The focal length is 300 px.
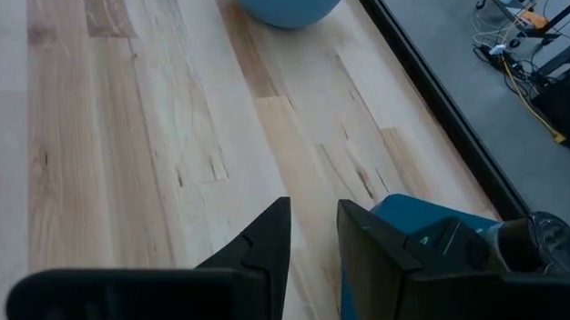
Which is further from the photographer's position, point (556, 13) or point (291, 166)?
point (556, 13)

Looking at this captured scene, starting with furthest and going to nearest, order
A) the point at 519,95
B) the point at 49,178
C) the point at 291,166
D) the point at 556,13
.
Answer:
the point at 556,13 → the point at 519,95 → the point at 291,166 → the point at 49,178

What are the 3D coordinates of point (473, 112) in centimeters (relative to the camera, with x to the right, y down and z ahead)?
(131.2, -33.2, 203.2)

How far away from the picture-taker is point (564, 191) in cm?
188.6

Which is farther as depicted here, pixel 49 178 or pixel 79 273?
pixel 49 178

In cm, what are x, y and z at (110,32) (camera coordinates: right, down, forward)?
(-16.6, -12.1, 28.2)

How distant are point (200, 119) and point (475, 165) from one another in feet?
0.999

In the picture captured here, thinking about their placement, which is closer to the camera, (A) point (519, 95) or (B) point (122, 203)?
(B) point (122, 203)

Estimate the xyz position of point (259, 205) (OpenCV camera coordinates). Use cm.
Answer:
(-2.0, 3.7, 24.1)

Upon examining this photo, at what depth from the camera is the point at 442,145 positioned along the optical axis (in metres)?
0.346

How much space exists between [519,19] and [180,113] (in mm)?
3543

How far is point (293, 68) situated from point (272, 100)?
59mm

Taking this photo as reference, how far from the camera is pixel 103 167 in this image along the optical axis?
0.218 metres

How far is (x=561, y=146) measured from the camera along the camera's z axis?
7.053 feet

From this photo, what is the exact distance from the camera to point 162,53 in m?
0.288

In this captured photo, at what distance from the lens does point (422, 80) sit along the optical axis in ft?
1.246

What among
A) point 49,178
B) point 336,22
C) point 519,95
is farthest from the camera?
point 519,95

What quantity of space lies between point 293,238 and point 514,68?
3.090m

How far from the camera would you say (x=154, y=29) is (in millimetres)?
300

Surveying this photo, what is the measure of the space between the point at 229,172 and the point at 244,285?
0.213 m

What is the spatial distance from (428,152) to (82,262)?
1.094ft

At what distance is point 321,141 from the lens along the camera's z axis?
294 millimetres

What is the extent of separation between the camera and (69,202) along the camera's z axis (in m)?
0.200
